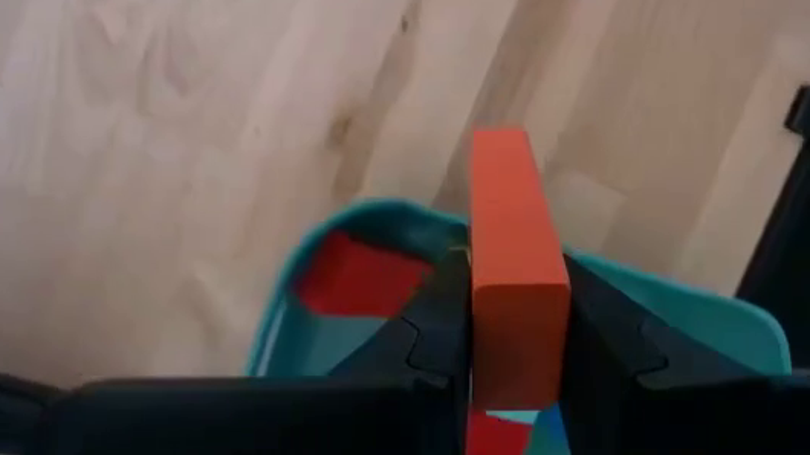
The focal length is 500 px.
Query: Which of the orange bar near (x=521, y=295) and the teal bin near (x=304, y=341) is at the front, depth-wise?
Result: The orange bar
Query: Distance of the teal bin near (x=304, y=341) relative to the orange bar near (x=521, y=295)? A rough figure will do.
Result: About 19cm
